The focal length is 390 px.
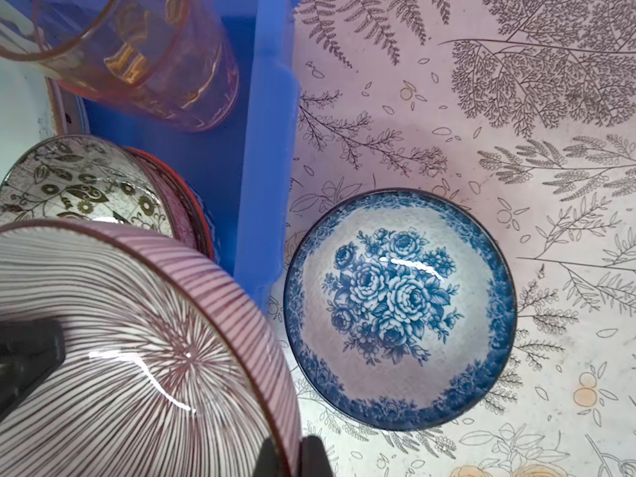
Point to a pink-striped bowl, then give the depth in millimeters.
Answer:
(117, 412), 136 millimeters

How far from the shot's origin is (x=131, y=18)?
0.451 feet

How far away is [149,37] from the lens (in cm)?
15.1

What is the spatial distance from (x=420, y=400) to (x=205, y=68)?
201 mm

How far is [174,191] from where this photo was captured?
0.18 meters

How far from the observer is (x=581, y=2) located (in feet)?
0.80

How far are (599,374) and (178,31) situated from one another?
0.29 metres

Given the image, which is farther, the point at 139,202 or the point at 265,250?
the point at 139,202

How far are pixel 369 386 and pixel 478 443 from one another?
9.0cm

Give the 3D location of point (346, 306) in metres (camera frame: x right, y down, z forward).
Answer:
(0.017, 0.041, 0.249)

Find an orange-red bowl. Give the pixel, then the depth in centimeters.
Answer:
[192,203], 19.5 centimeters

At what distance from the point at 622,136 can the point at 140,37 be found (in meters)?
0.27

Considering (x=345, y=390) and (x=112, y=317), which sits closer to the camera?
(x=112, y=317)

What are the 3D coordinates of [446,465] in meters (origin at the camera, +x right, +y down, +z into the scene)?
(0.083, 0.139, 0.258)

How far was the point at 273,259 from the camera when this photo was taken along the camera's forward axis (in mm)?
165

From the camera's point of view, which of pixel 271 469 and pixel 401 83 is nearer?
pixel 271 469

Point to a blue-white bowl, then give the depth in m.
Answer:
(399,310), 0.249 m

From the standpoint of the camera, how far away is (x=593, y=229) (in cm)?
24.6

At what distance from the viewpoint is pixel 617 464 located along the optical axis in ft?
0.81

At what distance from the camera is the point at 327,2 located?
259mm
